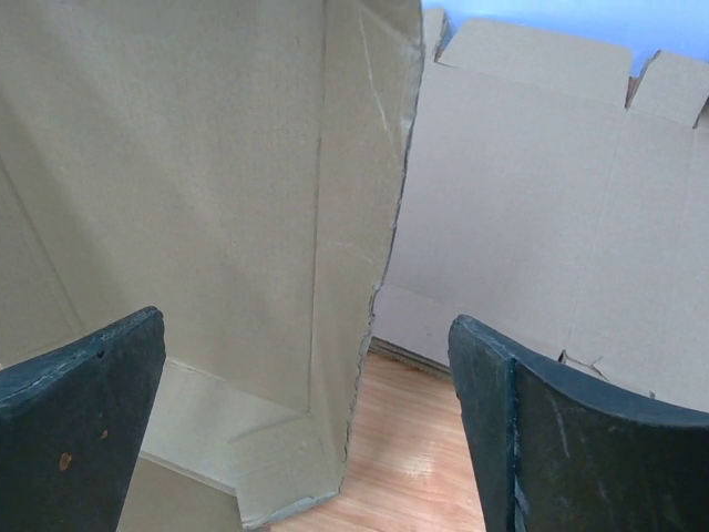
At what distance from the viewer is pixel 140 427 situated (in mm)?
126

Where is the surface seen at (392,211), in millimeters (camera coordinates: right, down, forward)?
(11, -16, 139)

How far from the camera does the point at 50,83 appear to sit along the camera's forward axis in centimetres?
19.7

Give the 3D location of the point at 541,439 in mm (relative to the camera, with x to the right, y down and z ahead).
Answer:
(33, 31, 86)

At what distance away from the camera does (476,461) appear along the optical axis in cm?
12.3

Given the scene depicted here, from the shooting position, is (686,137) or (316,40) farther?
(686,137)

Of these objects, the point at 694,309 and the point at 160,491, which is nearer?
the point at 160,491

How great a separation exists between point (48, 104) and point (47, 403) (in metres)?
0.178

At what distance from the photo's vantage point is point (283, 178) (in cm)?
19.6

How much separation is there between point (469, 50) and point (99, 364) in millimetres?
477

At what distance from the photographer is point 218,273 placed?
0.249m

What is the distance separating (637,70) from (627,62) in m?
0.036

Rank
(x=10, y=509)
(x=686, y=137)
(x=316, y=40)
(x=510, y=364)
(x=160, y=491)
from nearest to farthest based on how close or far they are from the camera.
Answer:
(x=10, y=509) → (x=510, y=364) → (x=316, y=40) → (x=160, y=491) → (x=686, y=137)

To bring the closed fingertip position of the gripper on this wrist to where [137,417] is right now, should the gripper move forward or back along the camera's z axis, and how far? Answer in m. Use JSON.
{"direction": "back", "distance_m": 0.024}

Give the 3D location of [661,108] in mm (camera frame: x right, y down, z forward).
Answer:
(276, -142, 441)

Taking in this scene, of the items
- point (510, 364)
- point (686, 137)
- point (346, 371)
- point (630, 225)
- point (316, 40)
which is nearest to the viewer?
point (510, 364)

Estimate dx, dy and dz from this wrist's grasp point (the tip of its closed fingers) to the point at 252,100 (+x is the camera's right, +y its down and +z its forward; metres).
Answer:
(-0.023, -0.079, 0.027)

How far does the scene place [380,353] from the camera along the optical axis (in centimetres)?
33.8

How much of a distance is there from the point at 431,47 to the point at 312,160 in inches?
14.29

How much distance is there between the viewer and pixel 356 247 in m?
0.175

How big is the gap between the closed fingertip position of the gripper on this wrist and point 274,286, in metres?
0.098

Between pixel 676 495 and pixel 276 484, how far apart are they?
27.6 centimetres

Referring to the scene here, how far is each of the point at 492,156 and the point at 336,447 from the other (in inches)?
10.86

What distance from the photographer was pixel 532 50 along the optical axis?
1.529 ft

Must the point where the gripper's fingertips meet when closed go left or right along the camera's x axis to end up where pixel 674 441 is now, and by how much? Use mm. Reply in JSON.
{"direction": "right", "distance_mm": 50}

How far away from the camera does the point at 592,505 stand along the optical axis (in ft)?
0.231
